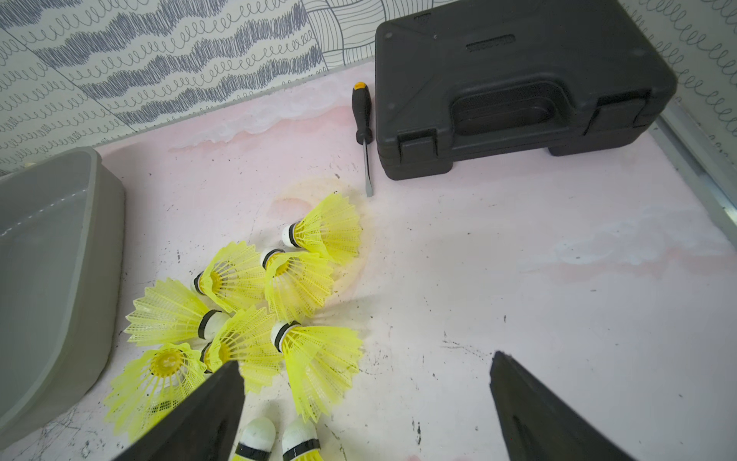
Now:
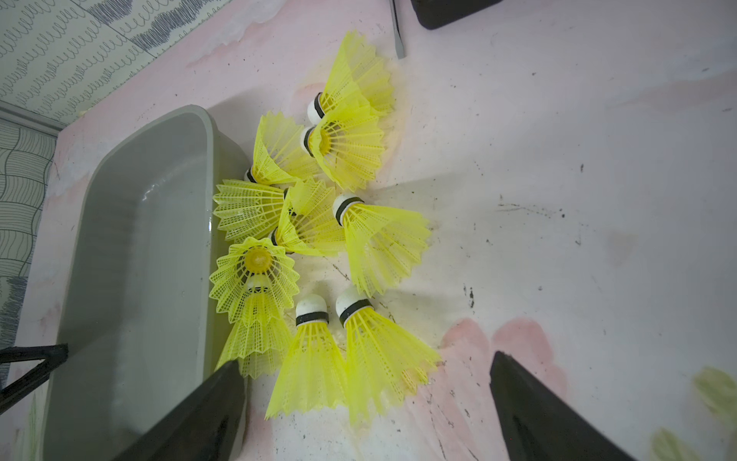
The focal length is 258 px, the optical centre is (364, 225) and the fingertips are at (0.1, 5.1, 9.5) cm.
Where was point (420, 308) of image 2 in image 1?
[372, 442]
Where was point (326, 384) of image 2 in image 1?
out of view
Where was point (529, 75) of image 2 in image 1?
[465, 234]
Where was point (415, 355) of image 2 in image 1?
out of view
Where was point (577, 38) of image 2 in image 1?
[499, 214]
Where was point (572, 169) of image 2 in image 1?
[497, 318]
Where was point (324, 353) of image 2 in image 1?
out of view
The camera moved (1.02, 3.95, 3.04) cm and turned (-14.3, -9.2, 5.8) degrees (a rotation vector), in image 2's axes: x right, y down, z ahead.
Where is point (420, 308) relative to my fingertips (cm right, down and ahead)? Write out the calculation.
In image 1: (372, 442)
Lens distortion: small, but non-square pixels can throw off triangulation
Depth ≈ 19.0 cm
Right of the camera ≈ 4.1 cm
Down from the camera ≈ 5.7 cm
Offset = (right, down, depth) − fingertips = (4.1, 5.7, 19.0) − (0.1, 5.1, 9.5) = (4.0, 0.6, 9.5) cm
Would the fingertips close on that exact spot? no
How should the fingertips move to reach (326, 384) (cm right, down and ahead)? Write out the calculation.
In image 1: out of view, so can't triangulate
Depth ≈ 16.6 cm
Right of the camera ≈ -2.4 cm
Down from the camera ≈ 9.6 cm
Offset = (right, down, depth) − fingertips = (-2.4, 9.6, 16.6) − (0.1, 5.1, 9.5) = (-2.5, 4.5, 7.1) cm
Would the fingertips close on that exact spot? no
